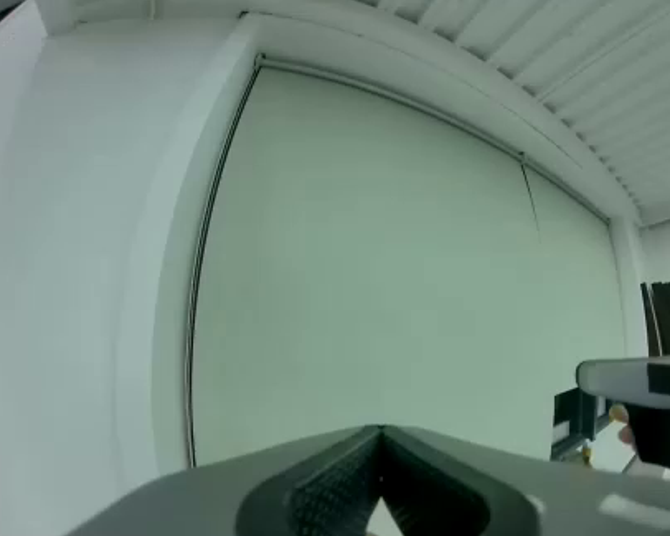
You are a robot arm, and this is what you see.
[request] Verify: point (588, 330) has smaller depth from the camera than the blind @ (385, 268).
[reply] No.
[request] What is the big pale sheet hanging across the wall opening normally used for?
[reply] It looks like a window blind, which is used to block light and give privacy.
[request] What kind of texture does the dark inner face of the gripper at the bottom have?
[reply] It has a fine, bumpy, grid-like texture.
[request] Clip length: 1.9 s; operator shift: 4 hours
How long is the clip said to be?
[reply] The clip is said to be 1.9 s long.
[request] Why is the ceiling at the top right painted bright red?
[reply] It isn't red; the ceiling there is white.
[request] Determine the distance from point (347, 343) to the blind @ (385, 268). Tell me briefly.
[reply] 29.6cm or so.
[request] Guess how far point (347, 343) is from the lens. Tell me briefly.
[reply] About 74.2cm.
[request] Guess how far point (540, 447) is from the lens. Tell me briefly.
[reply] Around 77.1cm.
